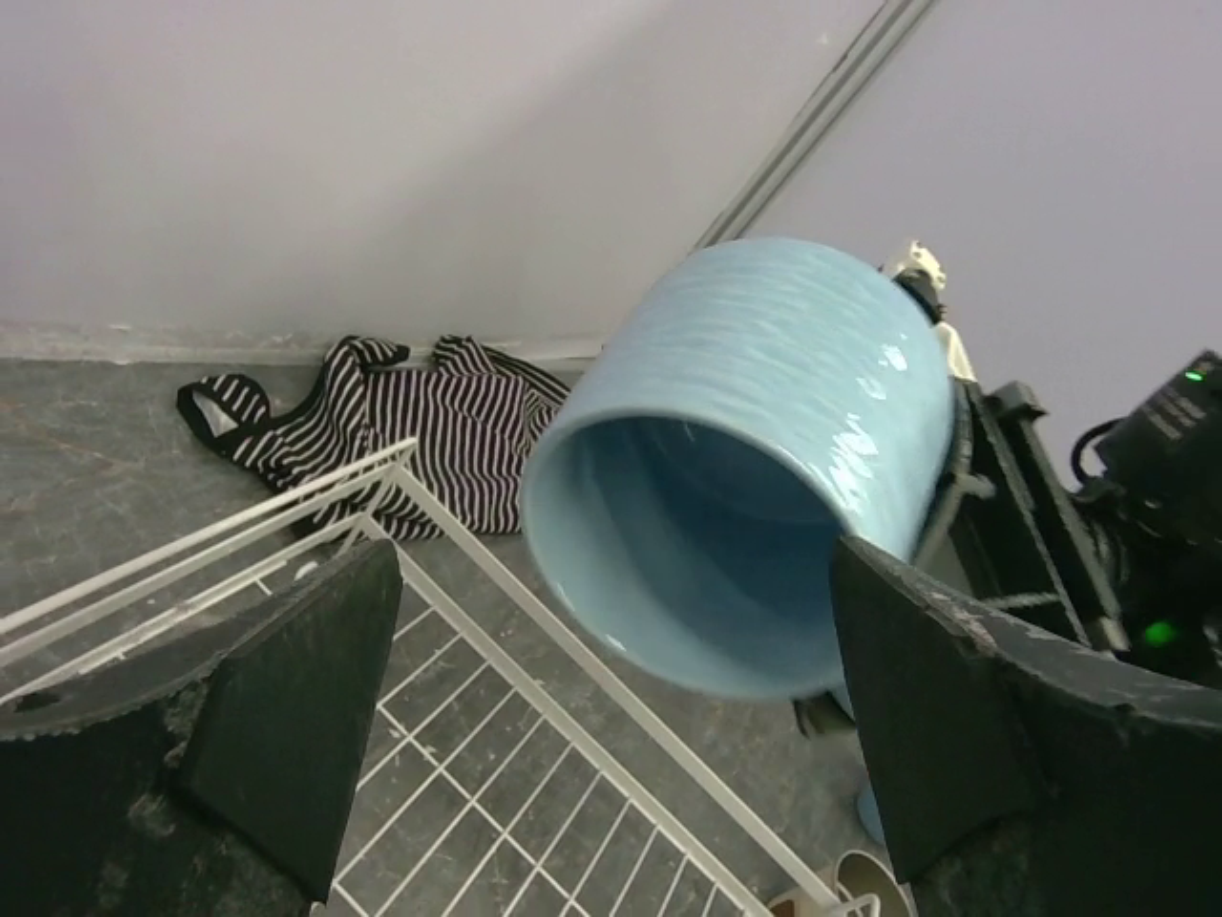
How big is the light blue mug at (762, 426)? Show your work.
True size ≈ 12.0 cm
Edges: (635, 661), (854, 258)
Size in pixels = √((854 - 635)² + (661 - 258)²) = 459 px
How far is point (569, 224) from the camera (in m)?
0.736
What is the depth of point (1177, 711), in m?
0.065
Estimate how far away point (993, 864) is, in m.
0.084
